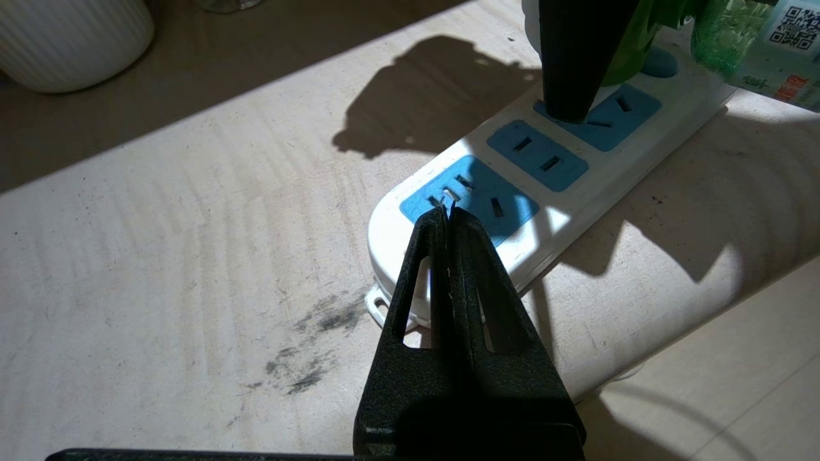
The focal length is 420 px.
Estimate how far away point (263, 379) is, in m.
0.157
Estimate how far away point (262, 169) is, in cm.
21.7
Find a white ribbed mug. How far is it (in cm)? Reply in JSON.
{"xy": [72, 40], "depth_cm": 24.4}
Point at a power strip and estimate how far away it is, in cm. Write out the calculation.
Position in the image: (536, 171)
Endpoints: (490, 118), (578, 236)
Size in the image = √((578 - 490)² + (236 - 118)²) = 147 px
True size ≈ 5.7 cm
Depth = focal length × true size / size in the image = 420 × 5.7 / 147 = 16.3 cm
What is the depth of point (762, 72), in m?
0.106
